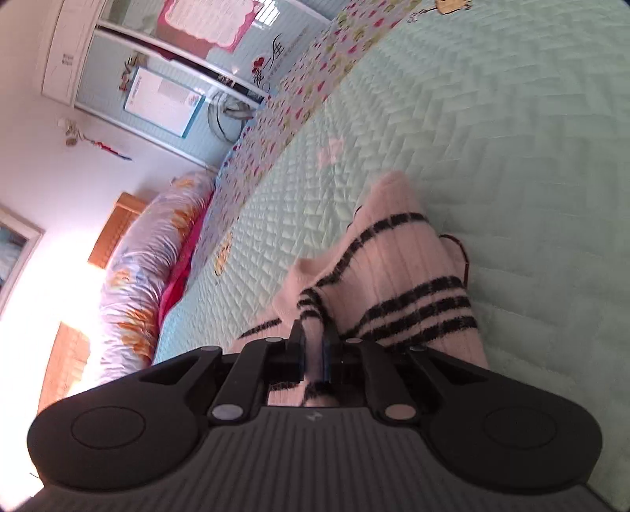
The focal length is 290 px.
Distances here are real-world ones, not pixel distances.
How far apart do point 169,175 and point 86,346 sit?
1.416m

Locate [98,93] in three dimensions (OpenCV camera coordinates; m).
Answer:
(-1.729, -1.299, 1.559)

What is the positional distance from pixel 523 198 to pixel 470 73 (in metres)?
0.118

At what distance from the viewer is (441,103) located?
0.175 meters

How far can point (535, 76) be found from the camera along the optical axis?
0.107m

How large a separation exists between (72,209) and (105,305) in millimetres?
991

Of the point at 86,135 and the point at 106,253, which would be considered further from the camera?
the point at 86,135

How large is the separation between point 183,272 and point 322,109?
84.9 cm

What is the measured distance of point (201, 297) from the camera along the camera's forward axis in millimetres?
603

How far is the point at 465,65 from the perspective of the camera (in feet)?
0.533

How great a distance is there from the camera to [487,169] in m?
0.126

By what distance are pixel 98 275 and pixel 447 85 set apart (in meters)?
1.608

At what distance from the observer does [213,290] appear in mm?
526

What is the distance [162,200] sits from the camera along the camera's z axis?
1.166m

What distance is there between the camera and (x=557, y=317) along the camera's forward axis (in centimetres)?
7.6

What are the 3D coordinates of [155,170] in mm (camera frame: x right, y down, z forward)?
(-1194, -640, 1872)

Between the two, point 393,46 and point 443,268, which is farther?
point 393,46

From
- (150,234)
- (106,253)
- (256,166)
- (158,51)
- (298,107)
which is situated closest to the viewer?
(298,107)

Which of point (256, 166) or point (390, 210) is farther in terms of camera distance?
point (256, 166)

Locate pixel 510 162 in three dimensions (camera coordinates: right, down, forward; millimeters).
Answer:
(94, -46, 114)

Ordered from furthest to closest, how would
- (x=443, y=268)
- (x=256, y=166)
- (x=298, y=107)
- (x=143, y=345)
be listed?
(x=143, y=345)
(x=256, y=166)
(x=298, y=107)
(x=443, y=268)

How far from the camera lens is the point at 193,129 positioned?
1.963 metres

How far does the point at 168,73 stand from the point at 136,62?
28.7 centimetres
